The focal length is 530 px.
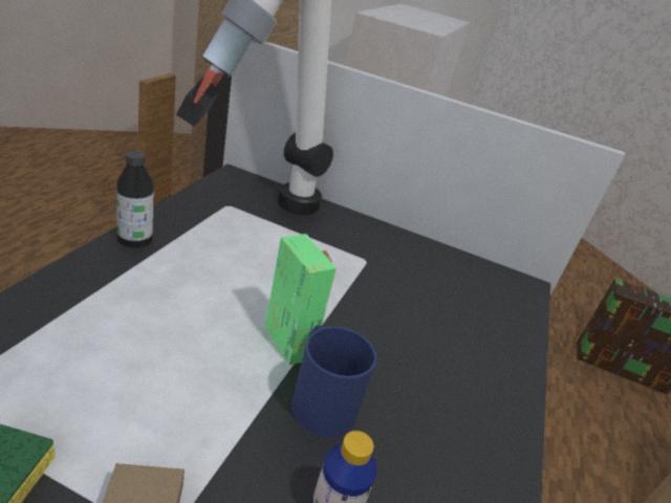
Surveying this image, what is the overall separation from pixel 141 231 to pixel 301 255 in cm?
35.0

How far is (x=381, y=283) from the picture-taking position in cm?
96.4

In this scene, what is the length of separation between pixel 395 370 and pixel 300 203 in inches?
17.81

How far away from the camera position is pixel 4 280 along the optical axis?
6.213 feet

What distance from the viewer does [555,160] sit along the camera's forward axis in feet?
3.235

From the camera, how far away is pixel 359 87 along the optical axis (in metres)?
1.059

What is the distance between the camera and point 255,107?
1.163 metres

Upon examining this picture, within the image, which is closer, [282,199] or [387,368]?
[387,368]

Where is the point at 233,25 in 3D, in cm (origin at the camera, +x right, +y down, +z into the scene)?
(-14.1, -31.1, 72.6)

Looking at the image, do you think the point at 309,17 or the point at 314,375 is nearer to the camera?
the point at 314,375

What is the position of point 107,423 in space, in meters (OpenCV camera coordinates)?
(-0.263, 0.199, 0.608)

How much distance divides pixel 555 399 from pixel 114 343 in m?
1.729

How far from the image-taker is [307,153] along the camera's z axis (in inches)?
41.31

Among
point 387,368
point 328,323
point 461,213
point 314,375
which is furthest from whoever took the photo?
point 461,213

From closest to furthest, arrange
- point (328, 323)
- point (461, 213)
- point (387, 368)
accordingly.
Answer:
point (387, 368) → point (328, 323) → point (461, 213)

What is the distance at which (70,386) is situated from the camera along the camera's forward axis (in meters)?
0.640

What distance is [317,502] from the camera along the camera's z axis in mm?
552

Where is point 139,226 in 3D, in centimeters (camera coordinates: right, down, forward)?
(-32.8, -4.1, 88.3)

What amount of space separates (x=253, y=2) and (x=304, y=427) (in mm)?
577

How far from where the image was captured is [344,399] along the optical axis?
24.46 inches

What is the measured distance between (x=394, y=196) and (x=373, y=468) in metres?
0.699

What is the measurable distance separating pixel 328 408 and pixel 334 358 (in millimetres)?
84

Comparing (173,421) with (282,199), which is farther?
(282,199)
